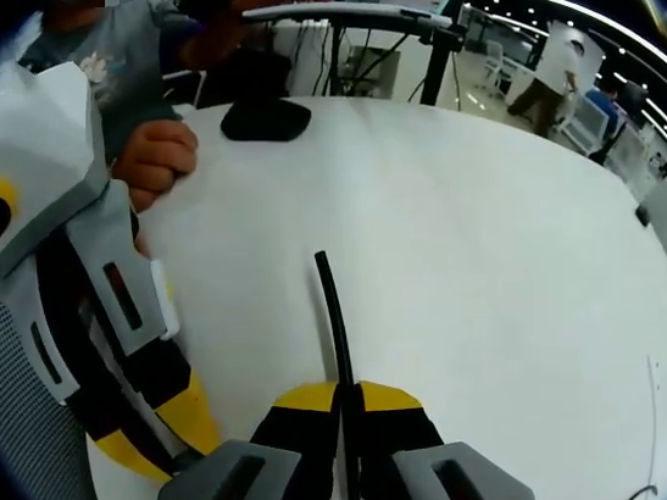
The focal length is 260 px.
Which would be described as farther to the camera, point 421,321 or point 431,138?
point 431,138

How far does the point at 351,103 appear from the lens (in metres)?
0.324

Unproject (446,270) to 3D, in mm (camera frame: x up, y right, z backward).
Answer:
(-14, 82, -174)

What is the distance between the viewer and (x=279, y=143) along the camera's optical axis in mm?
249

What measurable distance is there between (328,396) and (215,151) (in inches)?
9.94

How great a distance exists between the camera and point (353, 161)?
0.781 feet

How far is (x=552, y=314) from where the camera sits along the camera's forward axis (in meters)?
0.155

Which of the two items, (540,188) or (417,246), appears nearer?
(417,246)

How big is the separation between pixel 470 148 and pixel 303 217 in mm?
248

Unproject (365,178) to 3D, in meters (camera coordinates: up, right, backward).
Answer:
(0.064, 0.028, -0.224)

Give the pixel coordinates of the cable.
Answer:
(332, 316)

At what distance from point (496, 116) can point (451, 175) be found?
3.158m

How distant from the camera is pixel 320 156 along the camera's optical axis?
0.239 meters

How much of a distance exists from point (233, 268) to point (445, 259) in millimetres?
152

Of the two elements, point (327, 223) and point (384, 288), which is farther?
point (327, 223)

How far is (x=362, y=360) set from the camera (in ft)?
0.444

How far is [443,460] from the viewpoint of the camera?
0.146 feet

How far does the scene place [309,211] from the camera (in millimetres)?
196
